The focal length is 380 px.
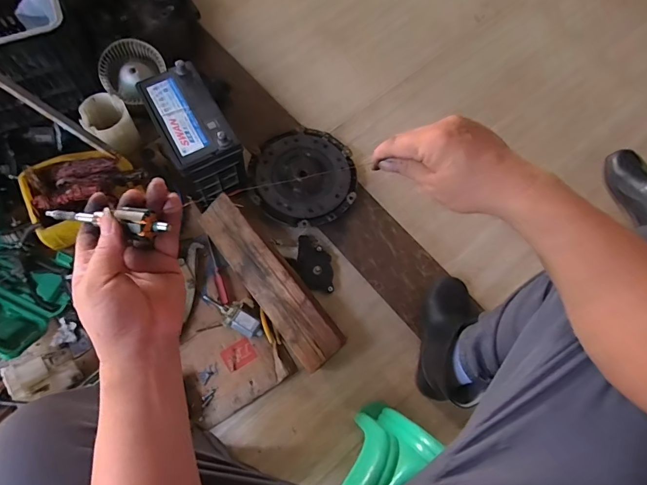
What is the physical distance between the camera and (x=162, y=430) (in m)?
0.274

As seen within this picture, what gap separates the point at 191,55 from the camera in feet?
3.152

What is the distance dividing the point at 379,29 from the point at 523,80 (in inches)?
17.72

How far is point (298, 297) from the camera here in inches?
29.04

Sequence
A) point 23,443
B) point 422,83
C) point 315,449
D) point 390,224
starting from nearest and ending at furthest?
point 23,443
point 315,449
point 390,224
point 422,83

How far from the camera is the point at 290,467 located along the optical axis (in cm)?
70.4

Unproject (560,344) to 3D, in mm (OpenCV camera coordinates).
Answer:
(237, 103, 418)

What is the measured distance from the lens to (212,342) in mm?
758

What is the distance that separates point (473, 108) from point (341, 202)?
563 mm

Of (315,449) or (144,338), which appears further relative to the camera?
(315,449)

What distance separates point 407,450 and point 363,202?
531mm

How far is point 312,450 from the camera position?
717mm

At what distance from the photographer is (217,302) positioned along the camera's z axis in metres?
0.777

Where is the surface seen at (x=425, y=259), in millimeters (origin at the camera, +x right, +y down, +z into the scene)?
(220, 39, 881)

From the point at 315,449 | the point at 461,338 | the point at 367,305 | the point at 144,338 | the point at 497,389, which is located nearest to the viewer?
the point at 144,338

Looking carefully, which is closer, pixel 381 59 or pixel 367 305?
pixel 367 305

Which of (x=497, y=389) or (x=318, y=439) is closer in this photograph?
(x=497, y=389)

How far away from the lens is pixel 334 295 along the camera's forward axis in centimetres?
82.3

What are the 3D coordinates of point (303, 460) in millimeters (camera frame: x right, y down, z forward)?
(-40, 404, 709)

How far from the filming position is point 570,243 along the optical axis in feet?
1.105

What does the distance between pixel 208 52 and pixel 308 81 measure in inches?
11.06

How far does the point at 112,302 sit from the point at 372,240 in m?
0.681

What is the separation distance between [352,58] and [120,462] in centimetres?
106.2
